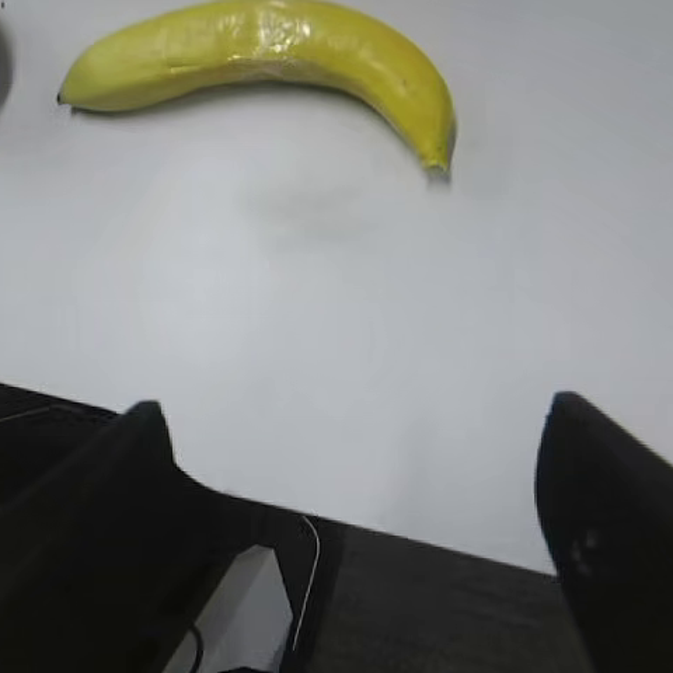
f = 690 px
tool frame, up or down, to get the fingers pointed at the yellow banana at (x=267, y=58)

up

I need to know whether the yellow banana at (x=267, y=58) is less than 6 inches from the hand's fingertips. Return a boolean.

false

